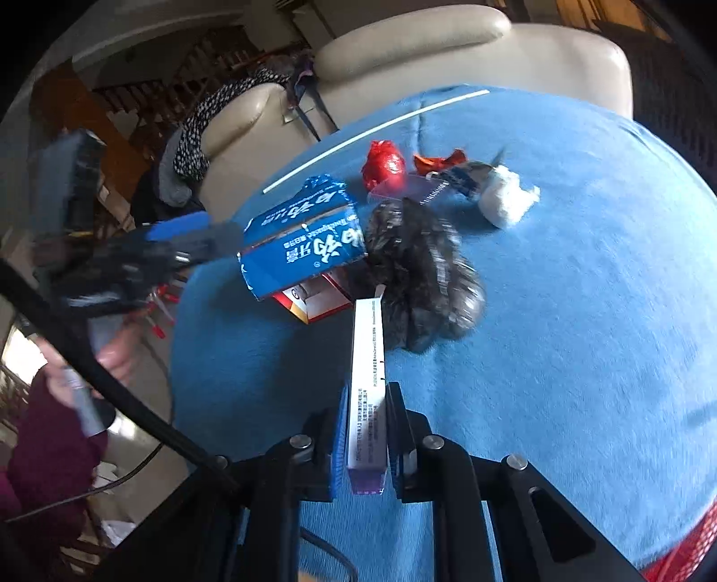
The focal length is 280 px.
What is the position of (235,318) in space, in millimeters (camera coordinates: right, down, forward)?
(-148, 4, 297)

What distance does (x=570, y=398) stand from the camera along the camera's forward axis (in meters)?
0.12

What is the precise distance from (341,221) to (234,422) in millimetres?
193

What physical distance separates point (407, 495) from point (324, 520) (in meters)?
0.12

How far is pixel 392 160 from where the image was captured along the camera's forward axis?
27.3cm

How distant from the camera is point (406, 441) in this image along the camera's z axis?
78 millimetres

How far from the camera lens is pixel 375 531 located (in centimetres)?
12.6

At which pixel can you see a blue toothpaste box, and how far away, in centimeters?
[300, 255], 18.6 centimeters

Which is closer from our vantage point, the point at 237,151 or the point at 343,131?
the point at 343,131

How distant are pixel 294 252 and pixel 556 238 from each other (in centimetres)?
20.6

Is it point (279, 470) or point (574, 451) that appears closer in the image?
point (279, 470)

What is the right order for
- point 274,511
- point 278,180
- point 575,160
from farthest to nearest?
point 278,180
point 575,160
point 274,511

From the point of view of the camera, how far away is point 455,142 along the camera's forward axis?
322mm

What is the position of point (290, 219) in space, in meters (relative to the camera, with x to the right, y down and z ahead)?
(-0.053, -0.070, 0.188)

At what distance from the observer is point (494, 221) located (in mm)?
200

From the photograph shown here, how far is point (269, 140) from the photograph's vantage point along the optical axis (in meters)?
0.72

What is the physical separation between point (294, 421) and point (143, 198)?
1.48m

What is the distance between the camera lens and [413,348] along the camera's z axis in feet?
0.55
